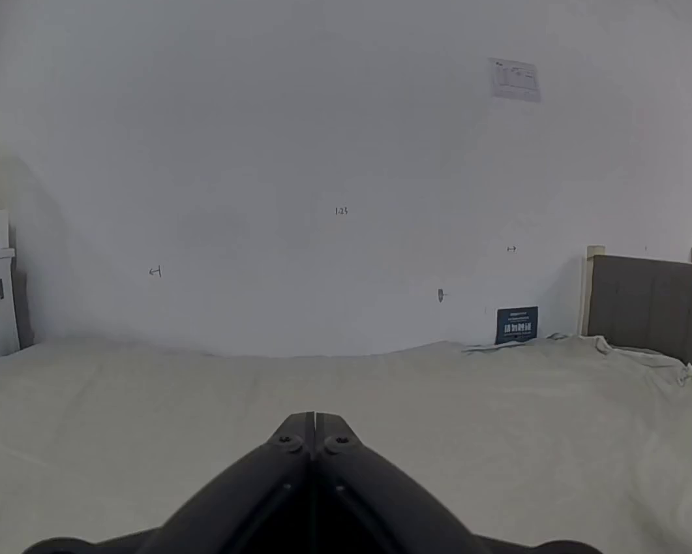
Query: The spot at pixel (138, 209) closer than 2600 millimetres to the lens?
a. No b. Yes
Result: b
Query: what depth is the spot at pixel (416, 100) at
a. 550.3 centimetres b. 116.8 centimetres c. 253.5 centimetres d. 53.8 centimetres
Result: b
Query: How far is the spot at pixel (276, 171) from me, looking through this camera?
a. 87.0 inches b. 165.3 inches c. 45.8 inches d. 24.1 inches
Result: c
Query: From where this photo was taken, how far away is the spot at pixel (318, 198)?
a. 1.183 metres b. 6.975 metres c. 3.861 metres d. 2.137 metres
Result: a
